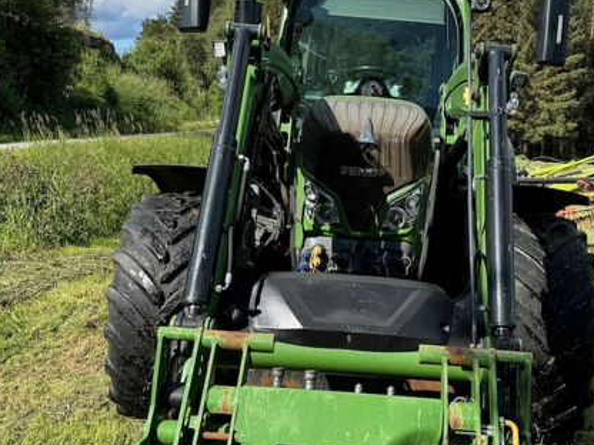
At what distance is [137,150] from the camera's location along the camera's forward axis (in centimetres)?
1019

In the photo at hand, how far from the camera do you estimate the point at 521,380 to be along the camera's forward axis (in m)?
2.27

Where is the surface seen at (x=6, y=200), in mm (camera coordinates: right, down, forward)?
(-2938, -231, 7604)

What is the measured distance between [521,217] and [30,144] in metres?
7.64

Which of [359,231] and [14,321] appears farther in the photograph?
[14,321]

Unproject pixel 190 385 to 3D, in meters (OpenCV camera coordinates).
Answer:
(-0.33, 0.51, 2.28)

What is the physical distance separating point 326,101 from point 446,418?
5.22ft

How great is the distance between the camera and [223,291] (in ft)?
9.34

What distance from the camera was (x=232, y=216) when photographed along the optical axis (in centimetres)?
284

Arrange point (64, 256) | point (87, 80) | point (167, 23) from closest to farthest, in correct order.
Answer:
1. point (64, 256)
2. point (87, 80)
3. point (167, 23)

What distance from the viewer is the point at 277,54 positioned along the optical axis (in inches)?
132

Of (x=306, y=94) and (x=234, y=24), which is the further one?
(x=306, y=94)

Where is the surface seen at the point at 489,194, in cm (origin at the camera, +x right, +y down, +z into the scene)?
(75, -11, 268)

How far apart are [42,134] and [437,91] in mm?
7627

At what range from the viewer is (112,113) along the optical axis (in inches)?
1023

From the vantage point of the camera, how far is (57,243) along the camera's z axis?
769 cm

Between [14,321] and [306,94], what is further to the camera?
[14,321]

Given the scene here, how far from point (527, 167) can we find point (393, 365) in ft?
20.4

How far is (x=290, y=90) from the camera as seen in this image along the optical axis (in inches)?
139

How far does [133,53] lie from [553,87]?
68.4ft

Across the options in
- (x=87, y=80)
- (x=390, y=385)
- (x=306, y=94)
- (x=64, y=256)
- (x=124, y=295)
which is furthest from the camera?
(x=87, y=80)

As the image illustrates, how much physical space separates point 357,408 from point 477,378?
41 cm

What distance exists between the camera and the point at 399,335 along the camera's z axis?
8.15 ft
